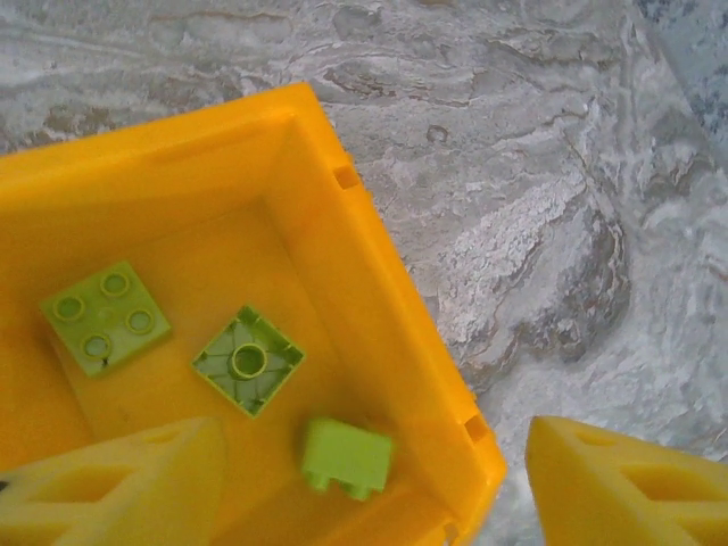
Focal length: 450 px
Prompt: How far in front of the tool tip does the small green brick located at column 105, row 317 sit along the gripper's pointing direction, ignoring sideways offset in millimetres? Leave out the unit.
Response: 66

Prompt: How far in front of the tool tip does the orange bin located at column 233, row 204 sit along the gripper's pointing direction, ignoring sideways offset in millimetres? Leave out the unit.
Response: 110

Prompt: Left or right: which way must the jaws travel to line up with the orange bin?
Response: left

Prompt: Determine, in the wrist camera frame, whether the TCP must shift up or down to point straight at the orange bin.
Response: up

Prompt: How far do I shift left or right to line up with the small green brick located at column 105, row 317 in millimetres? Leave out the unit. Positive means right.
Response: -96

